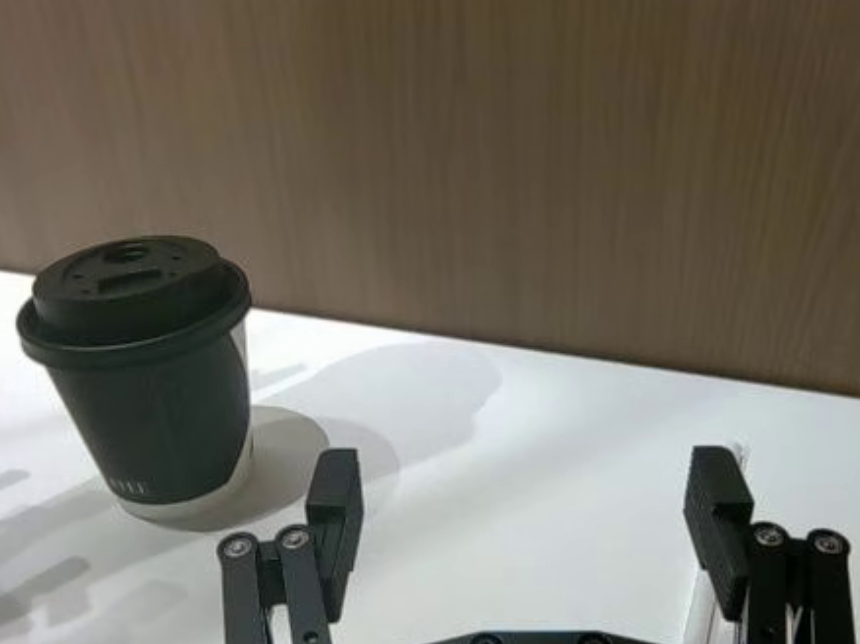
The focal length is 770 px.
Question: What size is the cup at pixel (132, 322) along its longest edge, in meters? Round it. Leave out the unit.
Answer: 0.12

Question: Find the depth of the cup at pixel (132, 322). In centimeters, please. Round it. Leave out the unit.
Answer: 28

